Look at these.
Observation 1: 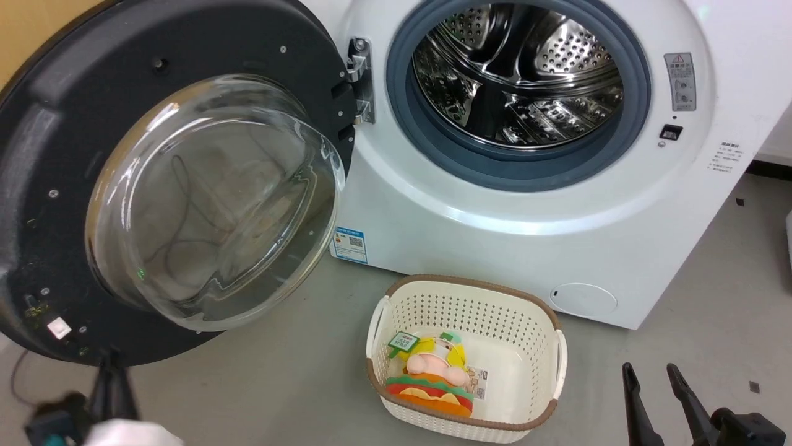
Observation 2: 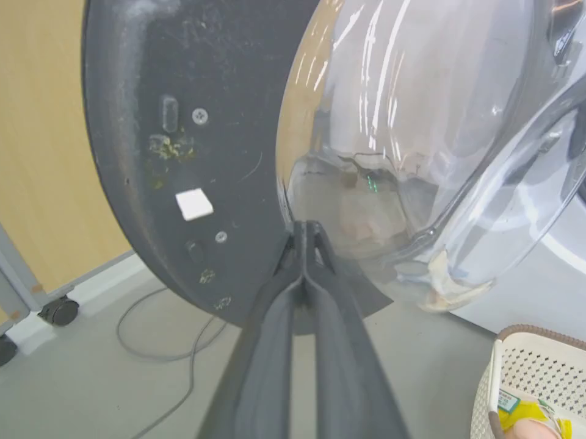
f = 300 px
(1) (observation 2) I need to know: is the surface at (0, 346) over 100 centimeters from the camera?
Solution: No
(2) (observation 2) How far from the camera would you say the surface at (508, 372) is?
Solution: 49.3 centimeters
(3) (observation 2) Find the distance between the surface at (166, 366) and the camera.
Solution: 60.8 centimeters
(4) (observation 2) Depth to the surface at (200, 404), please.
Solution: 54.5 centimeters
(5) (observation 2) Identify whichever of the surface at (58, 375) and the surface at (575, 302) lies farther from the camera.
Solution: The surface at (58, 375)
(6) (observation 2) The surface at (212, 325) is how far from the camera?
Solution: 68.3 centimeters
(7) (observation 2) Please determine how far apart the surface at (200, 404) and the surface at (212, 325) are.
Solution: 16.8 centimeters
